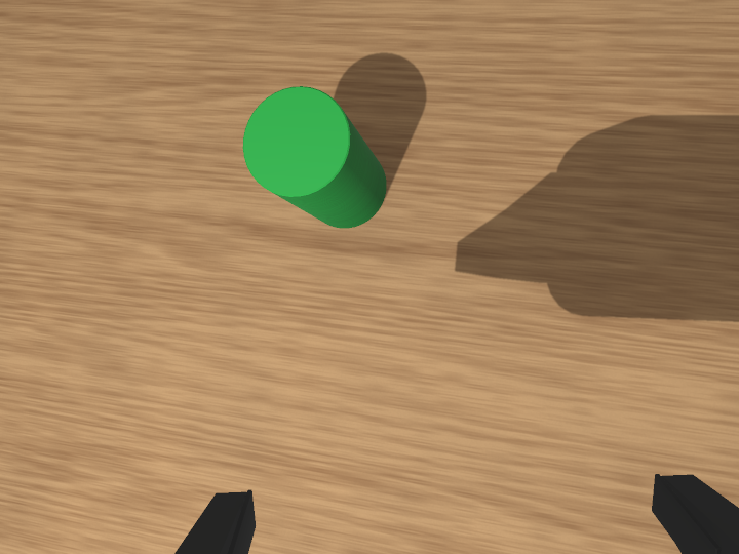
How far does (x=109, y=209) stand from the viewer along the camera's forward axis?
29.8 cm

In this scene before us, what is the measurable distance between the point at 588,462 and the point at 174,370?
193 millimetres

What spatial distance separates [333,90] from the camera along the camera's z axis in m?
0.28

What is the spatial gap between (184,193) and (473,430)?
0.18 m

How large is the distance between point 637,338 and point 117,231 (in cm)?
25.0

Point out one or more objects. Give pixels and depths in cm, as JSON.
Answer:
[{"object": "cylinder", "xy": [314, 157], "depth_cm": 20.0}]

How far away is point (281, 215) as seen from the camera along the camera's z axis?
279 mm

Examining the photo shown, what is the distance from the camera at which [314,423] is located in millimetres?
269

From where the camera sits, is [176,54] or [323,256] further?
[176,54]

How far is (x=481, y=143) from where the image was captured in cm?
26.3

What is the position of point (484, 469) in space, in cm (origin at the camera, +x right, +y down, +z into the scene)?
(5.0, 8.3, 25.3)

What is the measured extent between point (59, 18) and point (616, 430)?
34.3cm

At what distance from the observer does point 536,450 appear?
0.25 meters

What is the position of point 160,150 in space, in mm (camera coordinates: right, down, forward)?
(-105, -64, 294)

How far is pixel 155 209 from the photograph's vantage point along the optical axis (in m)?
0.29

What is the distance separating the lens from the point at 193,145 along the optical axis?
11.46 inches

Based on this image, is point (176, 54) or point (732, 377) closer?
point (732, 377)
